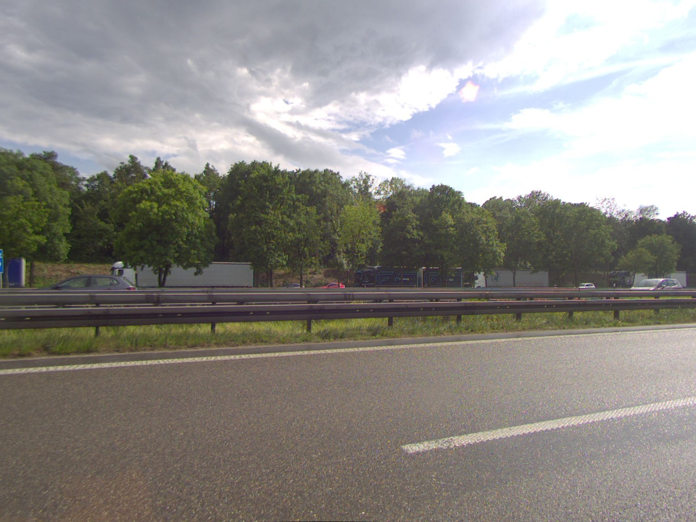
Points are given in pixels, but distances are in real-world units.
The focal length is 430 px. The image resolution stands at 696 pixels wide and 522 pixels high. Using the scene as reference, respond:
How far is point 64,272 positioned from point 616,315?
64.1 meters

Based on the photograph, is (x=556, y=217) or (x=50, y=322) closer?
(x=50, y=322)

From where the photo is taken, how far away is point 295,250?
149ft

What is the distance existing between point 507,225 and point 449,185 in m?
12.0

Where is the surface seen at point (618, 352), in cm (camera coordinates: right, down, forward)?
(477, 155, 779)

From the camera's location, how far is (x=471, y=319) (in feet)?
34.5

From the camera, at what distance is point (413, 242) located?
46322 millimetres

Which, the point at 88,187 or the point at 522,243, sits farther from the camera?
the point at 88,187

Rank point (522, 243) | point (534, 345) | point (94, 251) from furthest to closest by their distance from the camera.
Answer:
point (94, 251) → point (522, 243) → point (534, 345)

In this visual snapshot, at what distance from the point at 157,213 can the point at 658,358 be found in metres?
31.1

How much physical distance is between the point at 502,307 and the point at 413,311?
2711 mm

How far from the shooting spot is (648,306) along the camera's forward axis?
14.0m

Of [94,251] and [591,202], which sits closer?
[591,202]

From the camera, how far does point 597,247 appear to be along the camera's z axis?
5668cm

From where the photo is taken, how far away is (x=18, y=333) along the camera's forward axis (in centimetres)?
775

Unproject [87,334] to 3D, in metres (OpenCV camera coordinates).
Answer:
(-4.34, 1.17, 6.93)

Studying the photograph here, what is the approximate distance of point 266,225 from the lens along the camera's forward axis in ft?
121

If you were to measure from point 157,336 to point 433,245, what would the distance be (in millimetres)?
42560

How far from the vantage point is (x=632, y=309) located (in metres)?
13.3

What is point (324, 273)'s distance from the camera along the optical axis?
3030 inches

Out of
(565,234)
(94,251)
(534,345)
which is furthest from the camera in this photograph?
(94,251)

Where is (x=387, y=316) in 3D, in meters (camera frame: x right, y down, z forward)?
(0.89, 1.23, 9.86)

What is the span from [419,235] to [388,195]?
104 feet
